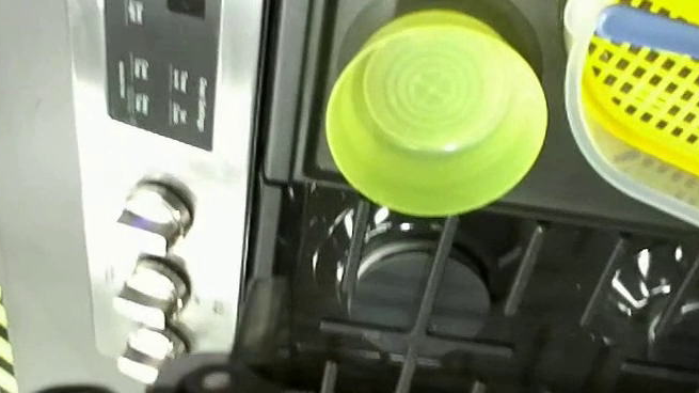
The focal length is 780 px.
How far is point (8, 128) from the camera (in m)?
1.541
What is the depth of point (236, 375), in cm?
11.6
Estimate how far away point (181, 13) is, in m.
0.474
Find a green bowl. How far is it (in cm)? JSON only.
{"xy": [438, 116], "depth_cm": 47.2}
